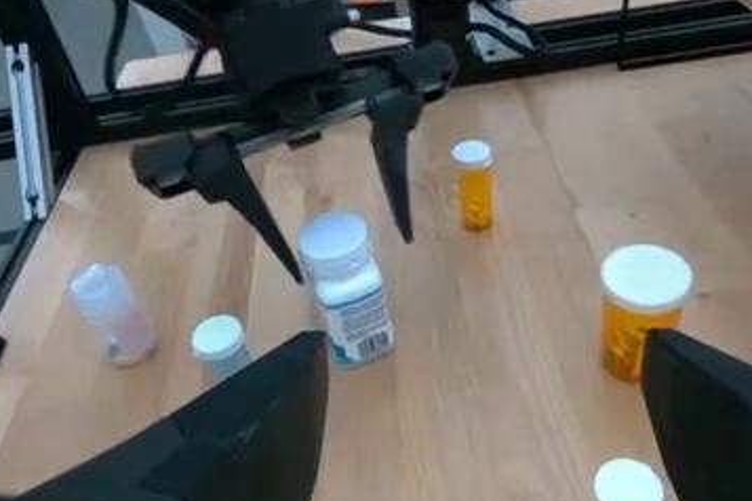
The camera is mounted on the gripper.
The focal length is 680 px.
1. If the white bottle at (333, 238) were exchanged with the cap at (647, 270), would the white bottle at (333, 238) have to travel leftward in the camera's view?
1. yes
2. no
2
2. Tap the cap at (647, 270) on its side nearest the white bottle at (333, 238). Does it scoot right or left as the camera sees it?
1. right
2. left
1
